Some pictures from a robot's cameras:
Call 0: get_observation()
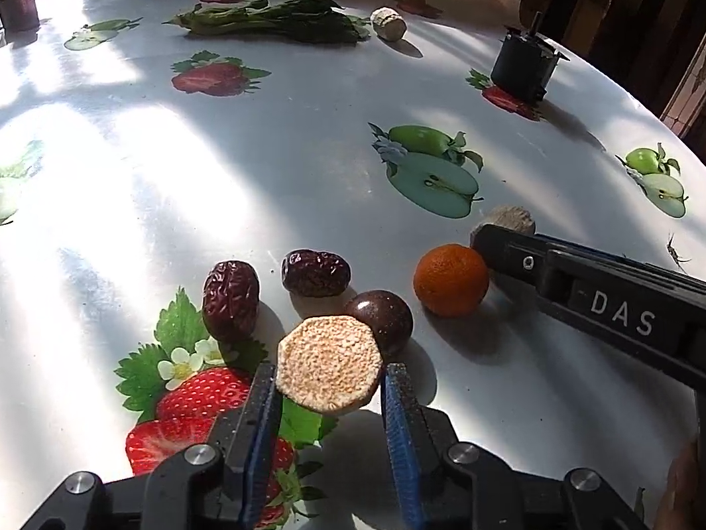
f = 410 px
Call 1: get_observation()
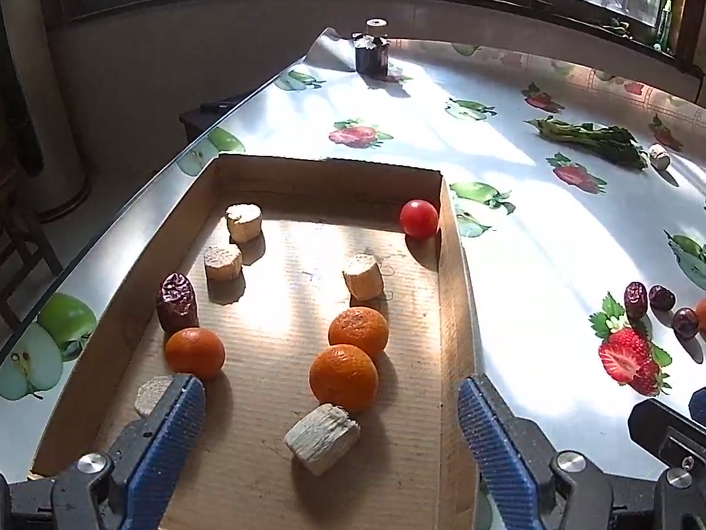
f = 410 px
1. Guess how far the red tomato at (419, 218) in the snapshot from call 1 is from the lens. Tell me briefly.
Close to 30.5 centimeters.
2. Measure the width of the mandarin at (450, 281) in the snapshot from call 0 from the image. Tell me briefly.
Probably around 3.1 centimeters.
